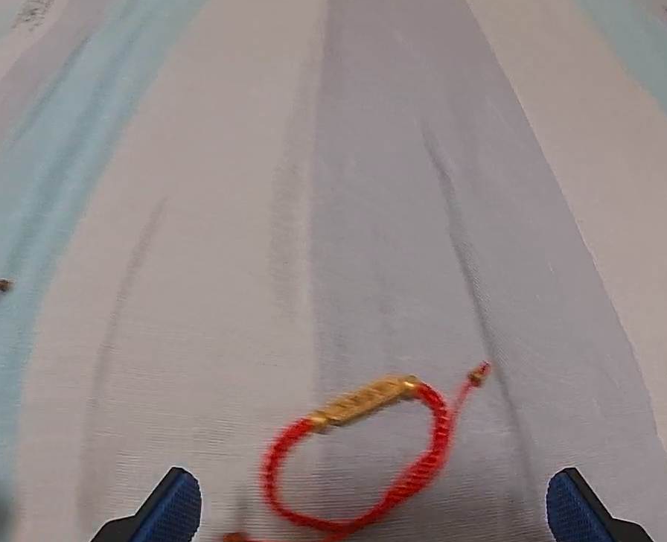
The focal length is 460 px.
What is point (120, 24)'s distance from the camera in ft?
1.491

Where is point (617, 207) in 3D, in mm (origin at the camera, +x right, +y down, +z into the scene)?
(161, -43, 228)

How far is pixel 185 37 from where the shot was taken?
395 millimetres

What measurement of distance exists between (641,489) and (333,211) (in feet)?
0.634

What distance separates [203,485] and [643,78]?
0.459 meters

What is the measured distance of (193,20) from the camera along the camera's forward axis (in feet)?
1.378

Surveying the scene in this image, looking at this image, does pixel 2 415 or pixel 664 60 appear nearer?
pixel 2 415

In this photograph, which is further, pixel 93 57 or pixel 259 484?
pixel 93 57

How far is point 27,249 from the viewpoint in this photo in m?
0.244

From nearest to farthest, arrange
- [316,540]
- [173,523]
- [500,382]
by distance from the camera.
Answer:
[173,523] < [316,540] < [500,382]

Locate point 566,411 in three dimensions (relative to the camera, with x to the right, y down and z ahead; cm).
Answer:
(9.3, 5.4, 16.1)

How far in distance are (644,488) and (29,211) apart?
0.383 meters

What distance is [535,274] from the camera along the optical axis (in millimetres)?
202

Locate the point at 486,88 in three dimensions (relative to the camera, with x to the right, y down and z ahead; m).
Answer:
(0.106, -0.138, 0.305)

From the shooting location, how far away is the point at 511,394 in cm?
16.8

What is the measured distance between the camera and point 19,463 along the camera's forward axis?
0.162 meters

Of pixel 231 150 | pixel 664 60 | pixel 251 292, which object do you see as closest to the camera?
pixel 251 292

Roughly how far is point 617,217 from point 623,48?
0.281m

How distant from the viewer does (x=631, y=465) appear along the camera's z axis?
14.4 centimetres

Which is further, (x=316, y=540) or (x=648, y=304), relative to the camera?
(x=648, y=304)

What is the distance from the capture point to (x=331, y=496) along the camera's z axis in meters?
0.150

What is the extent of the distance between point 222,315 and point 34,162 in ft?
0.799

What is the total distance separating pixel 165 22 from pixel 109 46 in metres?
0.065
